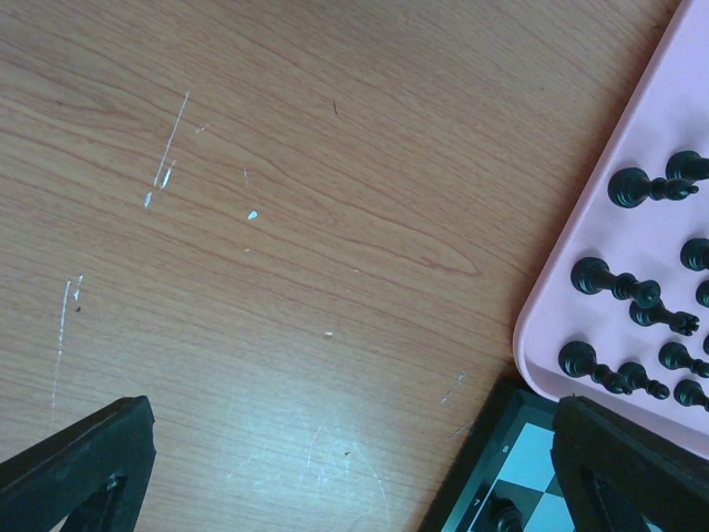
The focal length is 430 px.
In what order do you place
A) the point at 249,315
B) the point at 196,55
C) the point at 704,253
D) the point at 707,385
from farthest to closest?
the point at 707,385, the point at 704,253, the point at 249,315, the point at 196,55

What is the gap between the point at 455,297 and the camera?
0.206 metres

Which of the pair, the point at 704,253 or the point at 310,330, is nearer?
the point at 310,330

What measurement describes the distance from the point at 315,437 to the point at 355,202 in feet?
0.366

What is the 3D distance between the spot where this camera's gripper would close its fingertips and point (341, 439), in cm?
12.3

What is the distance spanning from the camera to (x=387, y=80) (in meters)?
0.177

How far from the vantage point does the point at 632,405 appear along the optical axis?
0.782 feet

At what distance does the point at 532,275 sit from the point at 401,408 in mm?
92

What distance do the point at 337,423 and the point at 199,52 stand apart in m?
0.169

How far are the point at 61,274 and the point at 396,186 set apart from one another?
138mm

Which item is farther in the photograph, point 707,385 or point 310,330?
point 707,385

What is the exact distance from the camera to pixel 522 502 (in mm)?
222

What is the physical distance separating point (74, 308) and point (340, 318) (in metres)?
0.107

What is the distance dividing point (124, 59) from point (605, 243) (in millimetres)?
224

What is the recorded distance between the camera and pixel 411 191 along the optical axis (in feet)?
0.623

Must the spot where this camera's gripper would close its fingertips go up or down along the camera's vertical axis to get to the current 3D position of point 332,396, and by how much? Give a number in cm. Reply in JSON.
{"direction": "down", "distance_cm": 2.5}

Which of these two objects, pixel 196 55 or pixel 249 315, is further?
pixel 249 315

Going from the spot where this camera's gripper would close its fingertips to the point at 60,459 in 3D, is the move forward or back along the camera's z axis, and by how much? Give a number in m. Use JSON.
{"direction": "back", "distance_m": 0.030}

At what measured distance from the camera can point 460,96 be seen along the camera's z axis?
0.609 feet

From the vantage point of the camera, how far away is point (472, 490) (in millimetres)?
214

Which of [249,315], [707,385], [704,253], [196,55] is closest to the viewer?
[196,55]

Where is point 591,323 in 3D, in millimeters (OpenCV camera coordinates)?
(124, 28, 221)

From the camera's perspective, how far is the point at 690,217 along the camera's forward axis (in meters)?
0.221

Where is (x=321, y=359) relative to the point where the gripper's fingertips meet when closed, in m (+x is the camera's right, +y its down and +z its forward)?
(-0.014, 0.007, 0.102)

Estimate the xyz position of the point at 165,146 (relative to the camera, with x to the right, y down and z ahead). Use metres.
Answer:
(-0.070, -0.046, 0.164)

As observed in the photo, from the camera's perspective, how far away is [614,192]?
20.3 centimetres

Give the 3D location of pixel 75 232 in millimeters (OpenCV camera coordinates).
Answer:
(-104, -14, 163)
